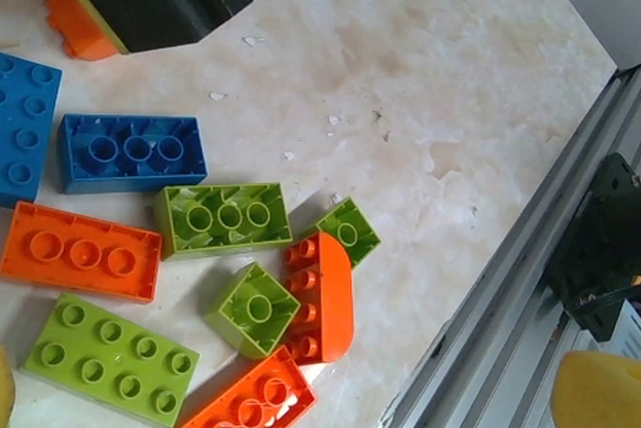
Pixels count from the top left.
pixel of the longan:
not in the image
sideways offset of the green plate brick located at (108, 358) from fingertips (inches):
2.7 left
hand lateral shift for the upturned orange brick located at (247, 417) (inches):
0.6 left
